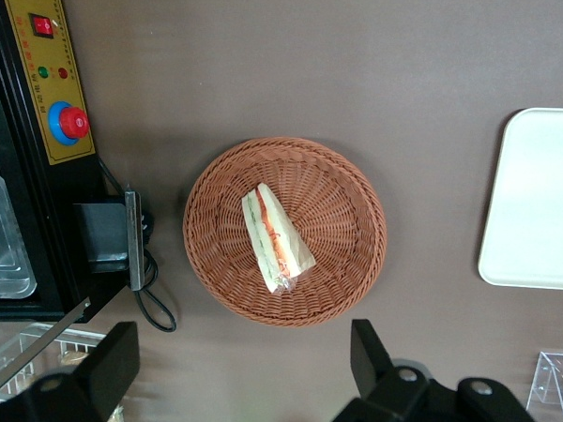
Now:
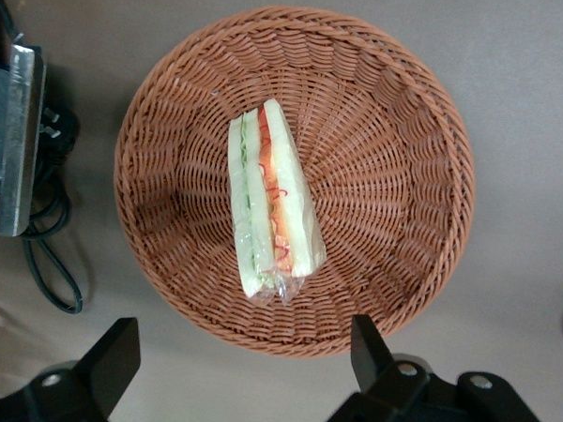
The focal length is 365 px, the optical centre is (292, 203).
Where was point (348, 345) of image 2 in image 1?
[339, 310]
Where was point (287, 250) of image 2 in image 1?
[285, 265]
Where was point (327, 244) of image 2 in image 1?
[314, 254]
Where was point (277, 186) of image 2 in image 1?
[274, 232]
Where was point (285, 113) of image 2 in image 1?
[271, 186]
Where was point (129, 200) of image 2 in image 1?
[196, 255]
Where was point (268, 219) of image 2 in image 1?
[273, 251]
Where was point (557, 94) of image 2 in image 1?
[421, 140]
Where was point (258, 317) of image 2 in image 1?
[285, 306]
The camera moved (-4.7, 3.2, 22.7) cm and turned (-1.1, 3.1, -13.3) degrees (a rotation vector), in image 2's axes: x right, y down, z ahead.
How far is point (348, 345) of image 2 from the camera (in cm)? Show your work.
Same point in image 1: (339, 310)
Lens distortion: small
Without the rotation = (339, 310) rotated by (1.1, -3.1, 13.3) degrees = (294, 308)
Parallax in x = 294 − 348 = -54 px
Pixels from centre = 294 − 292 = 2 px
Depth = (focal length × move right − pixels from centre × move ahead) / parallax = (365 × (-4.7) − 2 × 22.7) / (-54) = (-1715.5 − 45.4) / (-54) = -1760.9 / (-54) = 32.6 cm
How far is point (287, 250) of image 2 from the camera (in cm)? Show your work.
Same point in image 1: (285, 265)
Lens distortion: small
Without the rotation = (285, 265) rotated by (1.1, -3.1, 13.3) degrees = (252, 253)
Parallax in x = 252 − 287 = -35 px
Pixels from centre = 252 − 292 = -40 px
Depth = (focal length × move right − pixels from centre × move ahead) / parallax = (365 × (-4.7) − (-40) × 22.7) / (-35) = (-1715.5 − (-908)) / (-35) = -807.5 / (-35) = 23.1 cm
